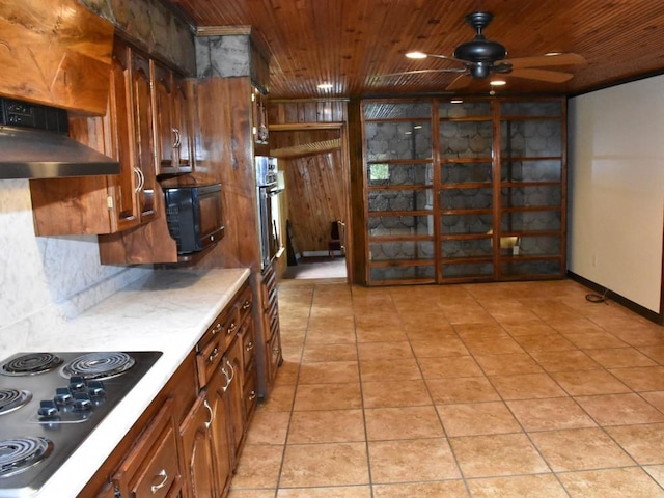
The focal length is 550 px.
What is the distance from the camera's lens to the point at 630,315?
5223 millimetres

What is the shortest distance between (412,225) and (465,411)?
3.50 m

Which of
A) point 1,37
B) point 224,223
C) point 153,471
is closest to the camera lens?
point 1,37

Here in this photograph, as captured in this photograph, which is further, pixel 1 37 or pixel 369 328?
pixel 369 328

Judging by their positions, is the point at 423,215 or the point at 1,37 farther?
the point at 423,215

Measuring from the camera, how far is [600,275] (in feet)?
19.9

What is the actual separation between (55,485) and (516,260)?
6.33 metres

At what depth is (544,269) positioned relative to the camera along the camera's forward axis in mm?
6844

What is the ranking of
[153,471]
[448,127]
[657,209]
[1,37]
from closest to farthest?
[1,37] → [153,471] → [657,209] → [448,127]

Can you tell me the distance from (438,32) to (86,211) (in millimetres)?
2418

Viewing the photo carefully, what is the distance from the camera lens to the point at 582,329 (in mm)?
4875

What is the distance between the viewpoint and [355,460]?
9.51ft

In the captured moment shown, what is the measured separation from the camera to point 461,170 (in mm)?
6617

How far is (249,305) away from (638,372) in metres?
2.77

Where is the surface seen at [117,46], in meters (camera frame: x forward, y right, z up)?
(2.25, -0.87, 0.83)

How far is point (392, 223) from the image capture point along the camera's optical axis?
262 inches

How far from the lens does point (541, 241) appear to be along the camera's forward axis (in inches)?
268

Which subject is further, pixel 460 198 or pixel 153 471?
pixel 460 198

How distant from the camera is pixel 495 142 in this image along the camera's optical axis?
654cm

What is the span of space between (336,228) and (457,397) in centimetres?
810

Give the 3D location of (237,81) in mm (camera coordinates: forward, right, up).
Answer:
(3357, -578, 1020)

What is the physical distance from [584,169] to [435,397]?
13.4 ft

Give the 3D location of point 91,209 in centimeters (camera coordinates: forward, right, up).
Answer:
(216, -94, 16)
